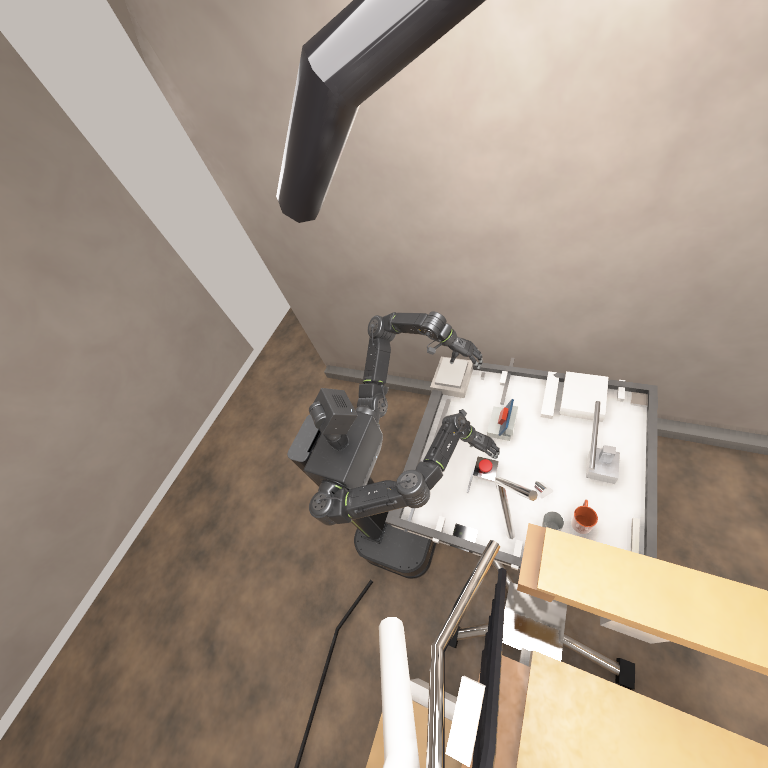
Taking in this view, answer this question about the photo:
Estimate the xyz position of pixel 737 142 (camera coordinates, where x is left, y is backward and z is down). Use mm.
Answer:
(-1110, -1184, -758)

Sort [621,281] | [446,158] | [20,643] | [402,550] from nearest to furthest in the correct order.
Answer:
[446,158] < [621,281] < [402,550] < [20,643]

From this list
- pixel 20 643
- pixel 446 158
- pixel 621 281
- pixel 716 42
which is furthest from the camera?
pixel 20 643

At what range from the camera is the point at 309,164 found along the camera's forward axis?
0.925 feet

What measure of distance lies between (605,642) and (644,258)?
1.829 m

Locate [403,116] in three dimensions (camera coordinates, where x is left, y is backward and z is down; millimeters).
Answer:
(-76, -1468, -1042)

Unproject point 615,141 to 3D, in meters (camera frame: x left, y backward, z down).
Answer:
(-0.794, -1.293, -0.832)

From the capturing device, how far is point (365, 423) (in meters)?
1.354

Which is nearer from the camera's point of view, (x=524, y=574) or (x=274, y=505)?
(x=524, y=574)

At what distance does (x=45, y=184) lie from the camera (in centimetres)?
216.2

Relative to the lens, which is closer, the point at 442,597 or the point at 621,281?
the point at 621,281

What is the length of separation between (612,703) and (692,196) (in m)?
1.695

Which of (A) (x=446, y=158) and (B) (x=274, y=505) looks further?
(B) (x=274, y=505)

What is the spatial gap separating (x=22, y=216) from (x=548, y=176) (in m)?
2.723

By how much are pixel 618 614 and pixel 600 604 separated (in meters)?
0.042

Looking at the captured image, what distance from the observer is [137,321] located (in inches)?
108.25

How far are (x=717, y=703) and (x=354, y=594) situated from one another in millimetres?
1762

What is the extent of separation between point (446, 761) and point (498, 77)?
2313 mm

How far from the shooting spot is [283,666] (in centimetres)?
215.1

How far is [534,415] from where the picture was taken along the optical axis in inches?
67.52

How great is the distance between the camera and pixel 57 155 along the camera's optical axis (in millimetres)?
2190

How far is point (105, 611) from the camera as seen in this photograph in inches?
102.73

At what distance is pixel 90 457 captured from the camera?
2.605m
